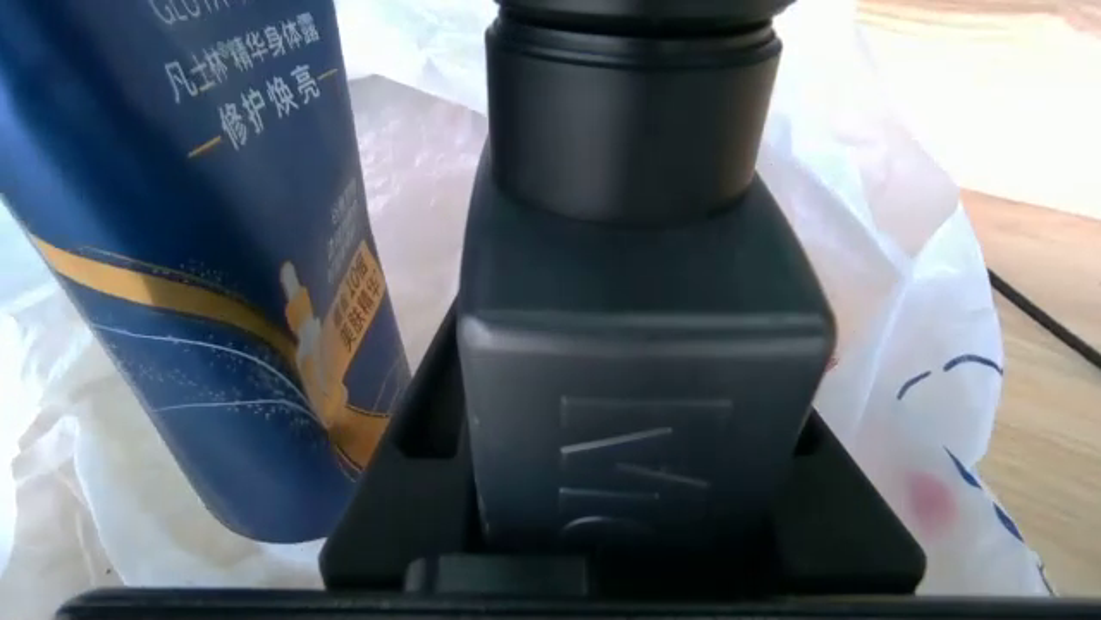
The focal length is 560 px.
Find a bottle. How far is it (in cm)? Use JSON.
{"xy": [647, 336], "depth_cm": 5.3}
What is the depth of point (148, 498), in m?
0.17
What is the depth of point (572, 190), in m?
0.06
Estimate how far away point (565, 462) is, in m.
0.06
